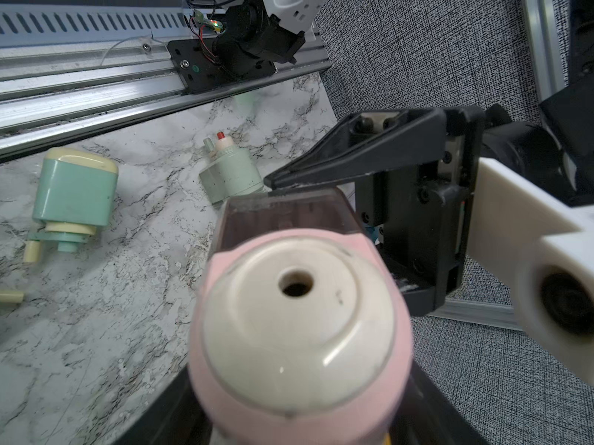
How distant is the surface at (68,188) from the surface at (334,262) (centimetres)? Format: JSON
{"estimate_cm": 26.8}

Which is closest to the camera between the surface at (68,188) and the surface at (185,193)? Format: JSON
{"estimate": "surface at (68,188)"}

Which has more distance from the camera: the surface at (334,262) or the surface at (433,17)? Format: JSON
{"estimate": "surface at (433,17)"}

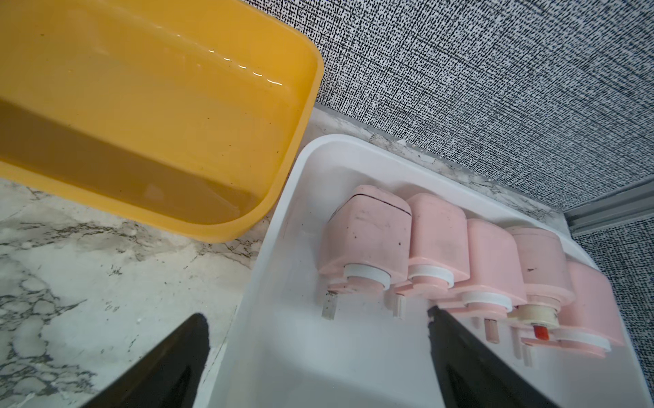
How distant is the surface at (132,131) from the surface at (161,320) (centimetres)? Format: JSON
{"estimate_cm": 17.8}

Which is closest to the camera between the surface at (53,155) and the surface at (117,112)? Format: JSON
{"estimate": "surface at (53,155)"}

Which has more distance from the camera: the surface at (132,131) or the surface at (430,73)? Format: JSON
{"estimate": "surface at (430,73)"}

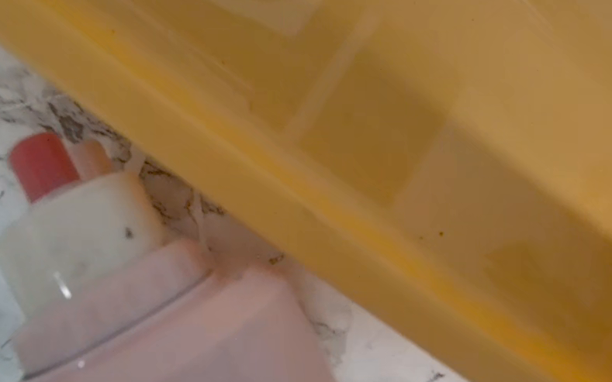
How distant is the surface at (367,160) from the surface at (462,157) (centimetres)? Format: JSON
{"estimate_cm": 2.8}

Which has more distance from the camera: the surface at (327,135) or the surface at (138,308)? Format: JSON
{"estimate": "surface at (327,135)"}

